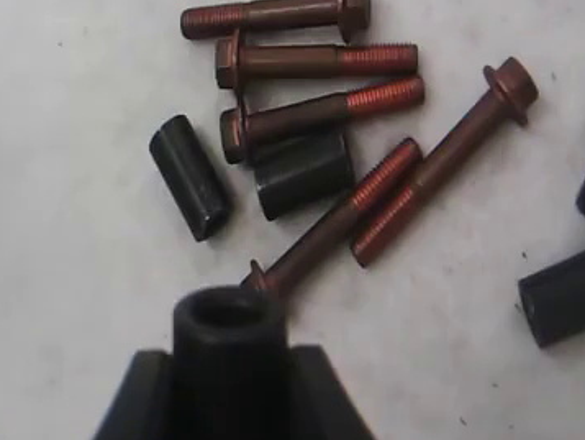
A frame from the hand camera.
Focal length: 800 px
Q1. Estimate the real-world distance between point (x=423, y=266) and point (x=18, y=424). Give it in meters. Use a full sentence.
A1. The estimated distance from point (x=18, y=424) to point (x=423, y=266) is 0.15 meters.

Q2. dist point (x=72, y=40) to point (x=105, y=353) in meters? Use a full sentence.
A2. A straight line from point (x=72, y=40) to point (x=105, y=353) would be 0.11 meters long.

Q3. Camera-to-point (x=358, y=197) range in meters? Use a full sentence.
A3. Relative to the camera, point (x=358, y=197) sits at a depth of 0.26 meters.

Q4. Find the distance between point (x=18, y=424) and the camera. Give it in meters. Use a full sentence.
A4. The range from the camera to point (x=18, y=424) is 0.28 meters.

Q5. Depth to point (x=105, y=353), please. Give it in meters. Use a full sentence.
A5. The scene depth at point (x=105, y=353) is 0.28 meters.

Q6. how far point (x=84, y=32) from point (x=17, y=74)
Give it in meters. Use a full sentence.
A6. The Euclidean distance from point (x=84, y=32) to point (x=17, y=74) measures 0.03 meters.

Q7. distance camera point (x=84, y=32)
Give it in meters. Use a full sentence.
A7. In camera coordinates, point (x=84, y=32) has a depth of 0.29 meters.

